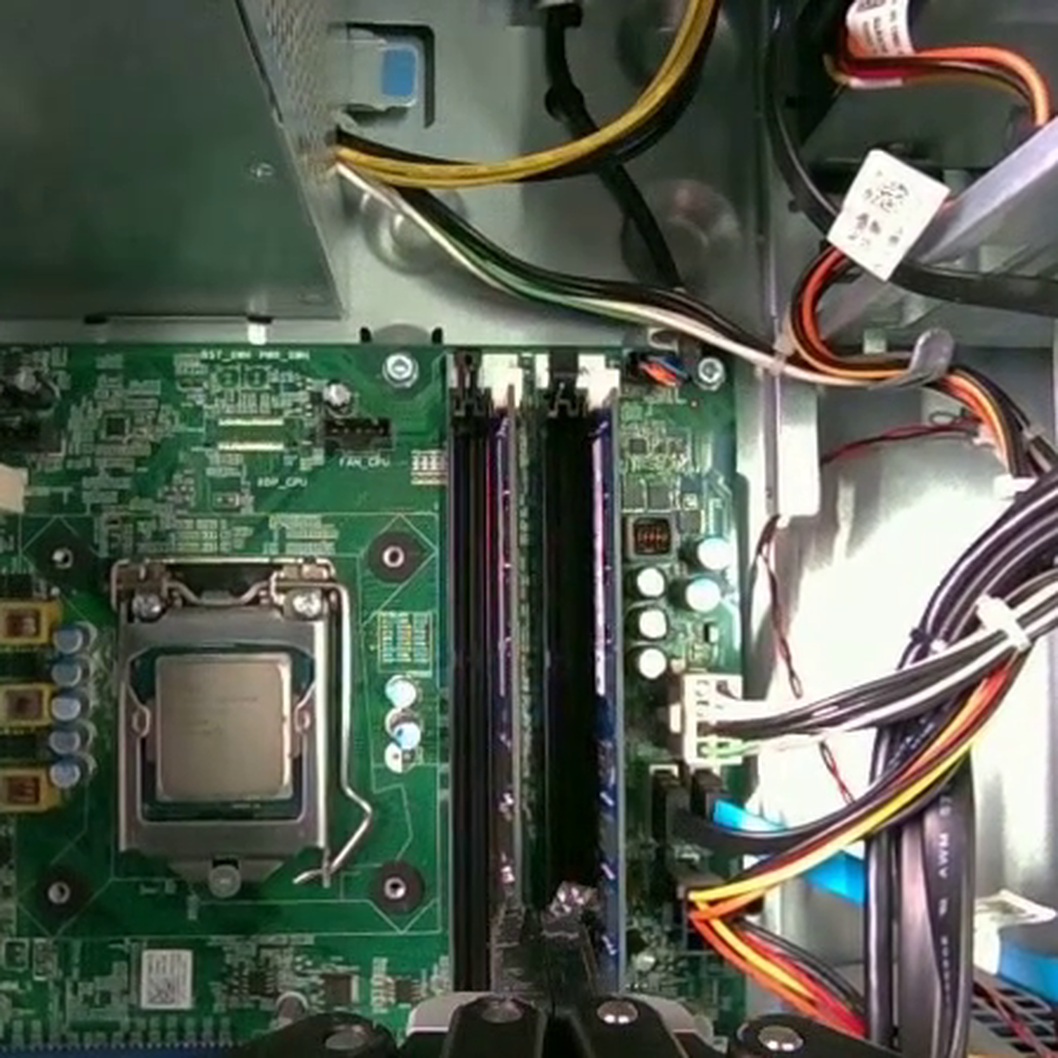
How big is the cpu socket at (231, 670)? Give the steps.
Physical span ≈ 6.7 cm
Opposite edges: (231, 560), (231, 860)
Span in pixels = 860 − 560 = 300 px
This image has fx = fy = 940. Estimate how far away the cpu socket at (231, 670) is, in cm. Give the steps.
Distance = focal length × physical span ÷ span in pixels = 940 × 6.7 ÷ 300 = 21.0 cm
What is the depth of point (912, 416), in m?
0.239
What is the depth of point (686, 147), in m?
0.235
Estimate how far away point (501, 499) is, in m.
0.209
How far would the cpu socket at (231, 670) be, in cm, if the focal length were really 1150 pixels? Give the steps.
Distance = focal length × physical span ÷ span in pixels = 1150 × 6.7 ÷ 300 = 25.7 cm
